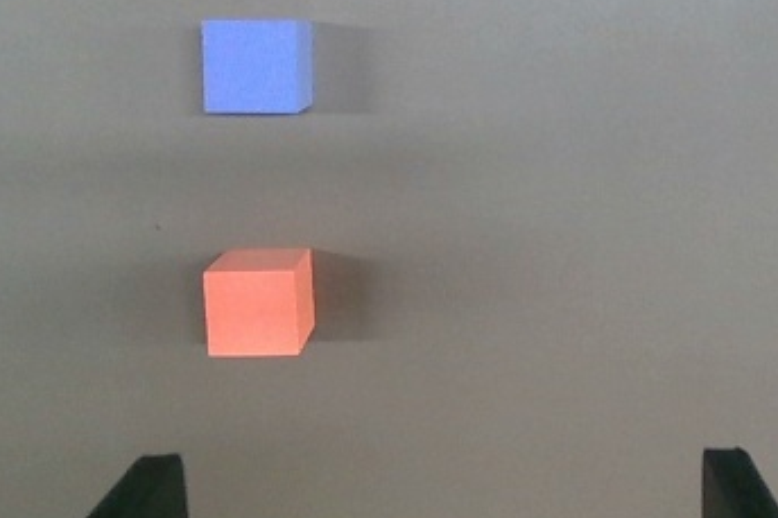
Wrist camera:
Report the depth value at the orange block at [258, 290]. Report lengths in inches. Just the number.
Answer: 23.1
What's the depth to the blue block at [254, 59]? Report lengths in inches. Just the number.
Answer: 22.5
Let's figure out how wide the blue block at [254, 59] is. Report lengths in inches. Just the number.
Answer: 2.7
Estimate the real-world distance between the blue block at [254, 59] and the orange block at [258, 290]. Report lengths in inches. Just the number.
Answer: 6.1
